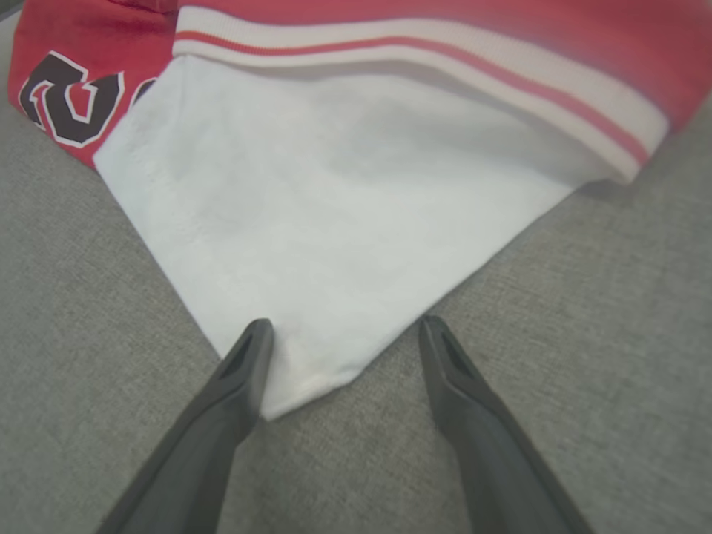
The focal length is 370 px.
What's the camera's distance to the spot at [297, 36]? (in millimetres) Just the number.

116

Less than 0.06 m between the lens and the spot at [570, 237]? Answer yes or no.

No.

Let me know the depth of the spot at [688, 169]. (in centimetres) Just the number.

10.2

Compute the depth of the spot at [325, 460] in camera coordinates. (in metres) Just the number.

0.082

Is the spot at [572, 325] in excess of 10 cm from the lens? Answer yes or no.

No.

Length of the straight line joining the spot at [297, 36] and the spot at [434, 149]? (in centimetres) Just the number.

5.5

